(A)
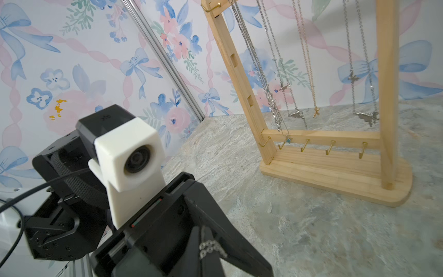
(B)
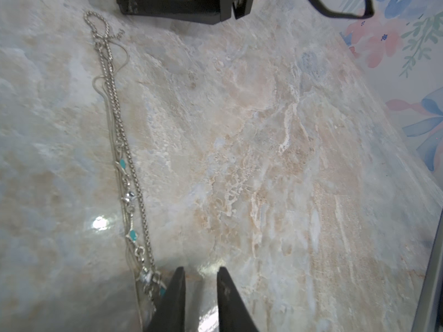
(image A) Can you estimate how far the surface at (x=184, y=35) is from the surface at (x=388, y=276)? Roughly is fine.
766 mm
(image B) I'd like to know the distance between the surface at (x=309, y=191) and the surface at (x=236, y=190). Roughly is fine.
89 mm
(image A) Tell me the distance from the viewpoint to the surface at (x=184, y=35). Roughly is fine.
660 mm
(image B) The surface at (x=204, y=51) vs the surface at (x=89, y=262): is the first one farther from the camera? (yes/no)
yes
